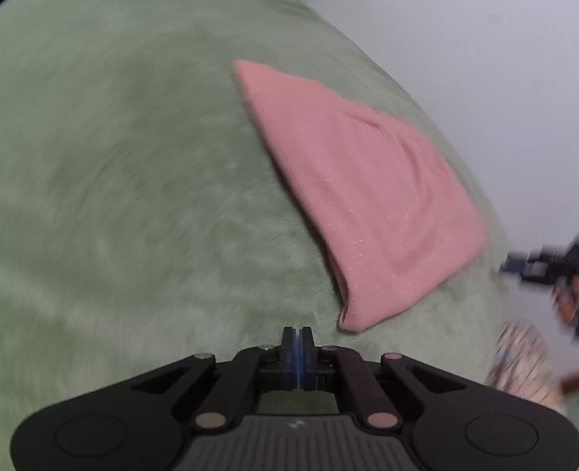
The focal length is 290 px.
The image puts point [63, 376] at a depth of 91 millimeters.
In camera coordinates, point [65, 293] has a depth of 112 millimeters.
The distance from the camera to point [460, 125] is 807 millimeters.
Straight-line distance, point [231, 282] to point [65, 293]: 96 millimeters.
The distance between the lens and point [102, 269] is 130 millimeters.
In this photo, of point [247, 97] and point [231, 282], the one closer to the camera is point [231, 282].
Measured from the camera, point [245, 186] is 217 millimeters away.
